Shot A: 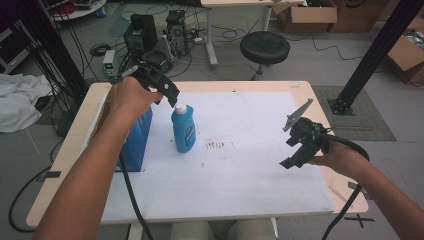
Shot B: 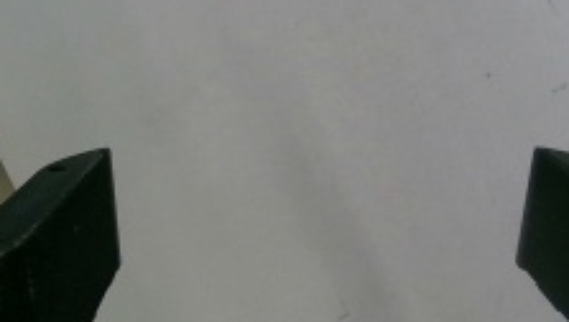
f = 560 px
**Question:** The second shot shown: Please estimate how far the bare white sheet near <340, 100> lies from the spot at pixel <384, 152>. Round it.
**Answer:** Approximately 3 cm

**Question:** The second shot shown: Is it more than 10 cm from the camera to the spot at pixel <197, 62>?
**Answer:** Yes

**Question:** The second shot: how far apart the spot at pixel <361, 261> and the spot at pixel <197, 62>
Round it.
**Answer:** Approximately 11 cm

